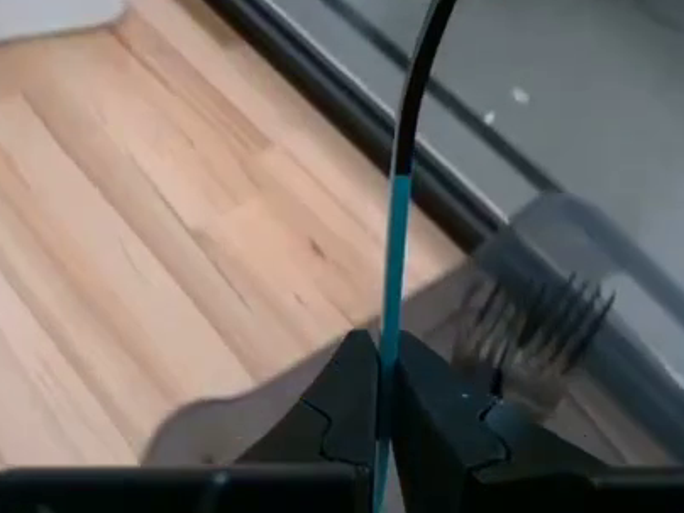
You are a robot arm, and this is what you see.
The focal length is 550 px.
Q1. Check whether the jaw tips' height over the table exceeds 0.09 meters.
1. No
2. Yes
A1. 2

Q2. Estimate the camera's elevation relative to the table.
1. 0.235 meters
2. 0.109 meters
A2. 1

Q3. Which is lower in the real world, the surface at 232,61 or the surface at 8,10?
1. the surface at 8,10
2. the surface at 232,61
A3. 2

